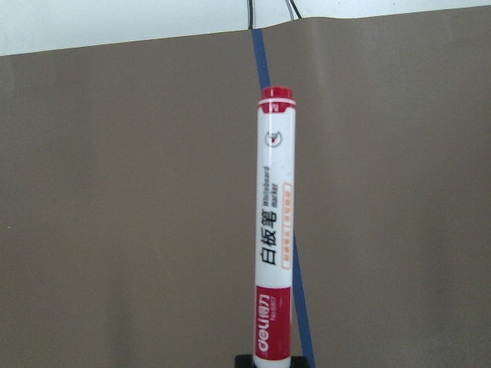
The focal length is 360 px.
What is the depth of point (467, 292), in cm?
32.7
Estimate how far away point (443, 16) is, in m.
0.337
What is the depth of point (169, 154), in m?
0.328
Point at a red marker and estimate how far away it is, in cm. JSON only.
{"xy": [277, 103], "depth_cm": 11.3}
